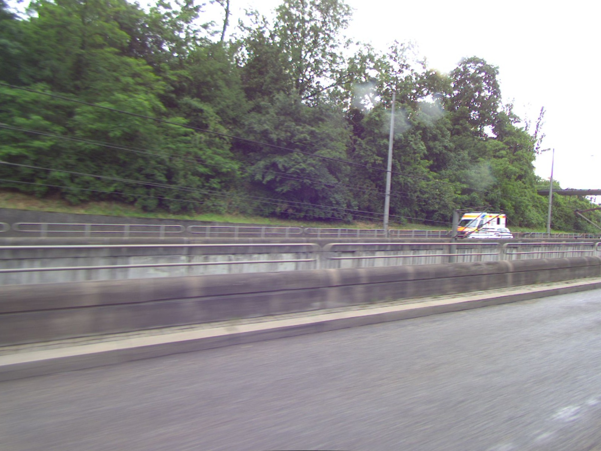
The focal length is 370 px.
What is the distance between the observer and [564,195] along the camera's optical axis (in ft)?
208

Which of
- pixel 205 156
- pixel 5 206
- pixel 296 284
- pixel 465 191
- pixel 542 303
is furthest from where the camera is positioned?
pixel 465 191

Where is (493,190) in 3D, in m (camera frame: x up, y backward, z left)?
(3.91, -42.42, -22.36)

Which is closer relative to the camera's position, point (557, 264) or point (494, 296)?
point (494, 296)

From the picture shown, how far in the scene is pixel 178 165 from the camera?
22.4 meters

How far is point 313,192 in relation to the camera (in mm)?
32618

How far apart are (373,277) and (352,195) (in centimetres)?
2525

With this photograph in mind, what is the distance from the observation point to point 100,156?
21.5m

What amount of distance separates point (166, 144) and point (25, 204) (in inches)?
305

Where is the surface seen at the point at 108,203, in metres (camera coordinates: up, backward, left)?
(1.22, -21.38, 10.94)

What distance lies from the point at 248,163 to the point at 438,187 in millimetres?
19153

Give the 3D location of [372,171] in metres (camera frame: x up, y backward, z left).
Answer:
(4.46, -31.97, -6.24)

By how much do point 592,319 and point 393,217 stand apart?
28.2 meters

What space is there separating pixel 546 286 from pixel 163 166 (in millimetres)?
20001

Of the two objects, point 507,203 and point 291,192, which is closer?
point 291,192

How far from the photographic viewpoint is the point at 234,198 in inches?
1016

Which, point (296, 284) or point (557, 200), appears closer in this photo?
point (296, 284)

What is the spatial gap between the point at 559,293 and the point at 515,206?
43774mm

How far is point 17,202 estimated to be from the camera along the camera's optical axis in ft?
61.6

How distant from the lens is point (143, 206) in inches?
873

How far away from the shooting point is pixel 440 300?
6.77m

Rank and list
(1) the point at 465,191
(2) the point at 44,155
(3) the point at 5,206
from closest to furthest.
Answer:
(3) the point at 5,206, (2) the point at 44,155, (1) the point at 465,191

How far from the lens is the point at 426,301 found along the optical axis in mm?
6679
